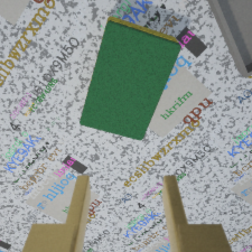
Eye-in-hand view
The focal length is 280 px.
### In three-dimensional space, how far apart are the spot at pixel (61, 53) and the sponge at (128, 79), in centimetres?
Around 6.7 cm.

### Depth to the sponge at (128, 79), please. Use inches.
Around 9.1 in.

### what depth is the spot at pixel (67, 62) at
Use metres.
Around 0.251 m.

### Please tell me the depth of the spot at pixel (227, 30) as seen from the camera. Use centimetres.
Around 22.4 cm.

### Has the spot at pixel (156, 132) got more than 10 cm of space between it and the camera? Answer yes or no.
Yes.

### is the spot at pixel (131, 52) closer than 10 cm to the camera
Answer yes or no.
No.

